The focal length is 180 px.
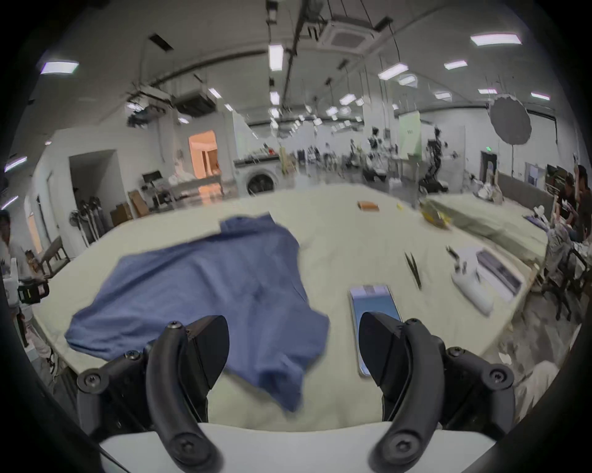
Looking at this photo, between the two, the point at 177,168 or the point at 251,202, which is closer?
the point at 251,202

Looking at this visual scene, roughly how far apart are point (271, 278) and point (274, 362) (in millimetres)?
170

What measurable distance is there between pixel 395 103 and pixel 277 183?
346.42 inches

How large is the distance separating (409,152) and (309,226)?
5492 mm

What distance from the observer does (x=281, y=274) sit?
1.101 ft

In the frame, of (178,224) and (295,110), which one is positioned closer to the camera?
(178,224)

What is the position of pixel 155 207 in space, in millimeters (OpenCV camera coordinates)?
(-4939, -1050, 4830)

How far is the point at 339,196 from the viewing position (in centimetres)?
91.7

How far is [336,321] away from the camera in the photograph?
245mm

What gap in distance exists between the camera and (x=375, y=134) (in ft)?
13.312

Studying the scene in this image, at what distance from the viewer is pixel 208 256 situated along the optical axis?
1.466 ft

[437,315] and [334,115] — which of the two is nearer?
[437,315]

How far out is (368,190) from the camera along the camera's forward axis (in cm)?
102.5

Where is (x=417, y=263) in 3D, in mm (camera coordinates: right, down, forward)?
(272, 61, 332)

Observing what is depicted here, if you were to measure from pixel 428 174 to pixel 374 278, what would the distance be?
4.269 metres

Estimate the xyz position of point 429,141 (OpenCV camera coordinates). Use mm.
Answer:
(3042, -2181, 2862)

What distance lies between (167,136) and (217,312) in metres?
7.603

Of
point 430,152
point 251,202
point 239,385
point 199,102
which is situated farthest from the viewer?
point 199,102

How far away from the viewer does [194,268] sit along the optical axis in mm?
407

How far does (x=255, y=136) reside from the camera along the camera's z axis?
720.0cm

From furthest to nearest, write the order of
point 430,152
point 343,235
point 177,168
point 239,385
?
point 177,168
point 430,152
point 343,235
point 239,385

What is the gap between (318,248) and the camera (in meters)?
0.445

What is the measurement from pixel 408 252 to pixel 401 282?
0.411 ft
